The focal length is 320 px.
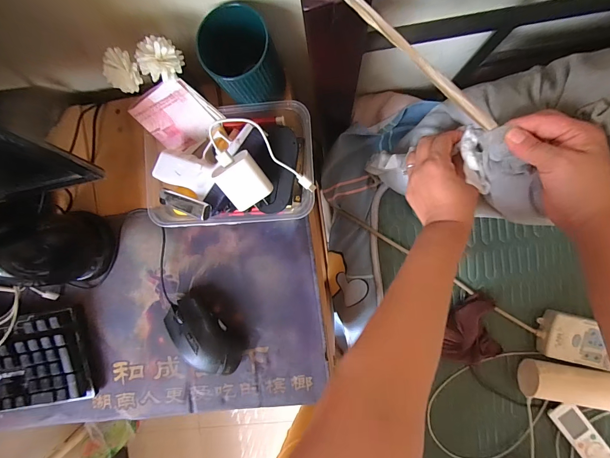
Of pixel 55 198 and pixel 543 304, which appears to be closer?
pixel 55 198

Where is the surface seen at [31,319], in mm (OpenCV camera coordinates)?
(-375, 124, 436)

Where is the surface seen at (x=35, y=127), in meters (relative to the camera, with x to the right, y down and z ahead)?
(-0.359, -0.135, 0.424)

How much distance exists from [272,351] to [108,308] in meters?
0.24

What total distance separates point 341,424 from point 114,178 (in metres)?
0.42

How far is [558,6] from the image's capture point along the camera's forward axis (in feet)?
1.35

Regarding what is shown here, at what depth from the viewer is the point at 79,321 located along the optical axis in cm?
44.2

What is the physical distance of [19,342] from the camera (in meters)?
0.42

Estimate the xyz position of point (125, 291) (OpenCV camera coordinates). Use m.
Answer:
(-0.252, 0.089, 0.446)

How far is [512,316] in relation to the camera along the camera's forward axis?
1.869 feet

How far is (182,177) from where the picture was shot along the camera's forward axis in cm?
38.5

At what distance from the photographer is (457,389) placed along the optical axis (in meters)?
0.58

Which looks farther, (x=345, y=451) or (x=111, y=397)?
(x=111, y=397)

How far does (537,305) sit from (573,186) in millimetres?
392

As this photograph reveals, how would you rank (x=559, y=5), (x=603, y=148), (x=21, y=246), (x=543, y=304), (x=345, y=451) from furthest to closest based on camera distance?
(x=543, y=304), (x=559, y=5), (x=21, y=246), (x=603, y=148), (x=345, y=451)

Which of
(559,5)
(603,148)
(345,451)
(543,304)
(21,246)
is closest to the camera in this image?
(345,451)

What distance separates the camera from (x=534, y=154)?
295 millimetres

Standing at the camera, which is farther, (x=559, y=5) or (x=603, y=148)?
(x=559, y=5)

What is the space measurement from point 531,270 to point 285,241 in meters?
0.46

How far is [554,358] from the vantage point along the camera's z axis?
541 mm

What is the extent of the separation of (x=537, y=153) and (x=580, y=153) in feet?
0.10

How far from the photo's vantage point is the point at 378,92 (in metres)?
0.58

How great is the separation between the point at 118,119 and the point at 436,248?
0.45 metres
